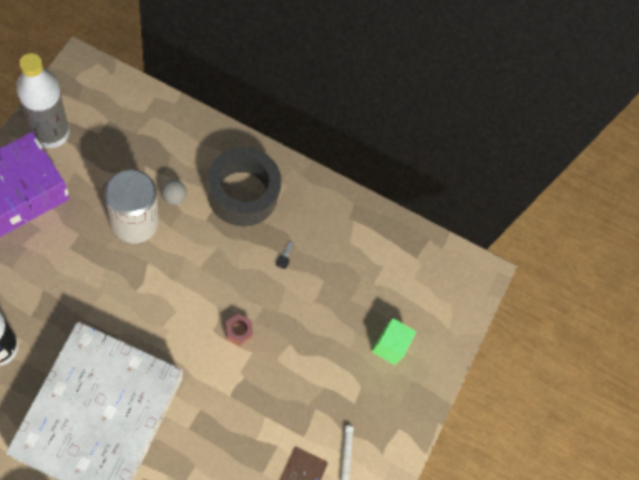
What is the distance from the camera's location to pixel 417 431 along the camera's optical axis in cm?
115.8

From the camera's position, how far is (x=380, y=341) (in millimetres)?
1153

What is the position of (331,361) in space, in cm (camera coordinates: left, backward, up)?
(-1.6, -117.7, -18.2)

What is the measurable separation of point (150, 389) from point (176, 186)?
325mm

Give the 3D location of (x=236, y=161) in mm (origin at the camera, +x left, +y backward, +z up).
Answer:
(132, -1239, 122)

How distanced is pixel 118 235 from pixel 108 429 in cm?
30.8

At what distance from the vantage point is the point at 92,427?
3.342ft

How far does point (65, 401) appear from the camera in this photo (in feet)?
3.37

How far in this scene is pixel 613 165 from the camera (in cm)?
239.7

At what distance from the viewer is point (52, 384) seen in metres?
1.03

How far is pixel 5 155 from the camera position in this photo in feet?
3.79

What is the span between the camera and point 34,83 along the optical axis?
3.608 ft
